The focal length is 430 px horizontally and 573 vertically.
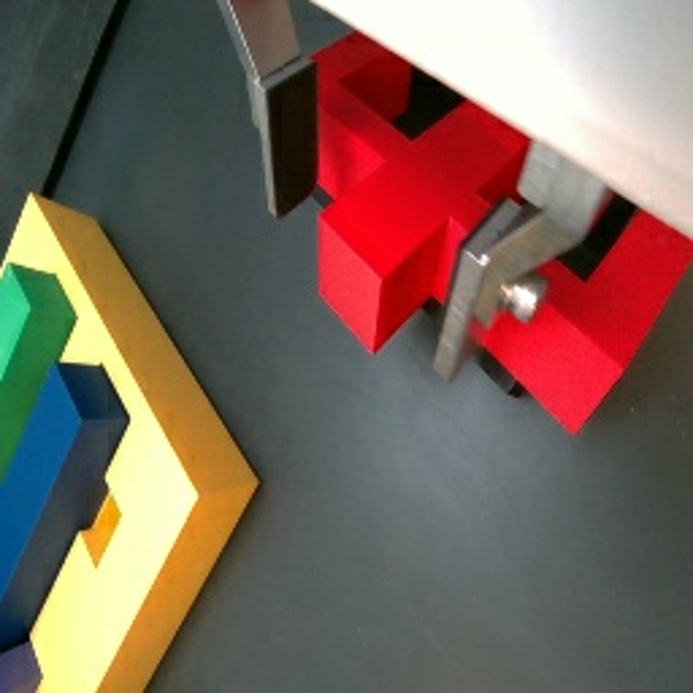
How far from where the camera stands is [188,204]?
0.309 m

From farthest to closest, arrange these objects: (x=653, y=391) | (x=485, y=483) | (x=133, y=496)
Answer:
(x=133, y=496) → (x=485, y=483) → (x=653, y=391)

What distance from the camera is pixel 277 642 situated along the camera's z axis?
248 millimetres

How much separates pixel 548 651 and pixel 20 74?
1.590ft

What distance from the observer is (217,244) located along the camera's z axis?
29.3 cm

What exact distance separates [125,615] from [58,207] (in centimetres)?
23.2

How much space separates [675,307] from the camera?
0.174 metres

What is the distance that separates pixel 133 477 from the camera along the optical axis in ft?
0.772

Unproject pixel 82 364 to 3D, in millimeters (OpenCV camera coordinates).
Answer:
(-149, 6, 245)

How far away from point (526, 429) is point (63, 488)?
0.242 metres

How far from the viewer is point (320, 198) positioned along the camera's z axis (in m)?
0.211

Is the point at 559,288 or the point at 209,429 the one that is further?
the point at 209,429

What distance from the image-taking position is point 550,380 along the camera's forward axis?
0.143 m

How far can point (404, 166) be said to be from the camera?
15.7 cm

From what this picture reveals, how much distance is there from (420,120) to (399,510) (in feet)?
0.508

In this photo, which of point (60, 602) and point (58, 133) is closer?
point (60, 602)

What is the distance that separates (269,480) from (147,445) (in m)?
0.071

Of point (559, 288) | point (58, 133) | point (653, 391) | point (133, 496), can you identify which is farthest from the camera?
point (58, 133)

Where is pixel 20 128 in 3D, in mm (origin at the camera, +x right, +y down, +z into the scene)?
(-278, -145, 367)

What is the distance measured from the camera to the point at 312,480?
0.804 feet

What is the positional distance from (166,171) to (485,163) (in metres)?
0.253

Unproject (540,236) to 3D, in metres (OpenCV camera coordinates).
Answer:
(0.048, -0.020, 0.100)

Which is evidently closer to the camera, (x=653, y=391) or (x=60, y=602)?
(x=653, y=391)
